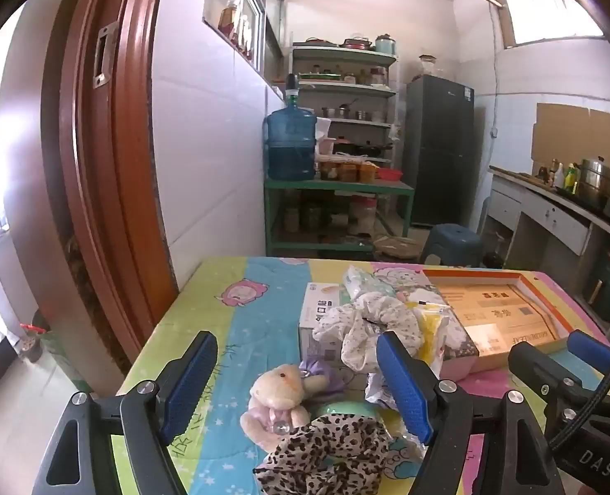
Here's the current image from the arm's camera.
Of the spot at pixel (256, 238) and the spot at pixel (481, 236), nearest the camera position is the spot at pixel (256, 238).
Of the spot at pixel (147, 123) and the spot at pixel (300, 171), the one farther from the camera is the spot at pixel (300, 171).
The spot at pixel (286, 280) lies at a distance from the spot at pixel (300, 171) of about 3ft.
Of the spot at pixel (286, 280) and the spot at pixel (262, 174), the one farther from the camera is the spot at pixel (262, 174).
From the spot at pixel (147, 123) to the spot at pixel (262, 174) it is 3ft.
